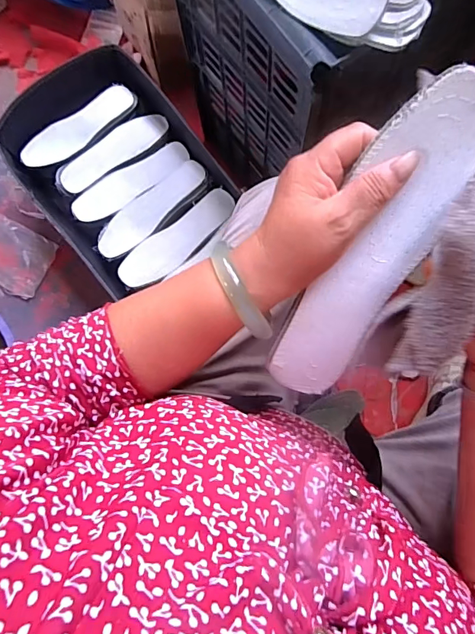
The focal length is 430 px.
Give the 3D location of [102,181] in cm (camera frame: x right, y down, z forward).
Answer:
(-24.9, -25.0, 79.3)

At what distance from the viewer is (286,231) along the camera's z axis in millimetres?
258

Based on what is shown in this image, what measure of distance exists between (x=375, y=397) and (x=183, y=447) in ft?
2.122

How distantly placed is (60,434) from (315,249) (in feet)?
0.629

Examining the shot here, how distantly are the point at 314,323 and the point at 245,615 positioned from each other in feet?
0.591

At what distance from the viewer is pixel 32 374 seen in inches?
11.63

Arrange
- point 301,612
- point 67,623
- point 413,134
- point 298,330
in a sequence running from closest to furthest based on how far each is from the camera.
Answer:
point 67,623, point 301,612, point 413,134, point 298,330

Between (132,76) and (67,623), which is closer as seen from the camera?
(67,623)

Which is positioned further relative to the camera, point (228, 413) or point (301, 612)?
point (228, 413)

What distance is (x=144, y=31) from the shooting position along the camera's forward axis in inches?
31.56

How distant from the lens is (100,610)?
6.43 inches

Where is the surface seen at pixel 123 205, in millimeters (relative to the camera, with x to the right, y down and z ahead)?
(-206, -201, 779)

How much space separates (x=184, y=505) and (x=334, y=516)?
9.8 cm

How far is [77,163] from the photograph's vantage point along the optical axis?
31.75 inches

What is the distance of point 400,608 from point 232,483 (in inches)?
4.32

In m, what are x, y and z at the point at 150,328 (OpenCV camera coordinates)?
(-0.058, 0.008, 0.288)

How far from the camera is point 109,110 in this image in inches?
31.75

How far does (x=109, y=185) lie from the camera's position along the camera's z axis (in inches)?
31.15

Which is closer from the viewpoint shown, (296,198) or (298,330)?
(296,198)

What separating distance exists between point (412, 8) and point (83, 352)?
0.423 metres

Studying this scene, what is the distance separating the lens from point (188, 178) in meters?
0.779

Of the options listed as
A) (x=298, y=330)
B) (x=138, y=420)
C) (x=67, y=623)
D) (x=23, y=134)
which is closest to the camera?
(x=67, y=623)

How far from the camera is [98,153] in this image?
813mm
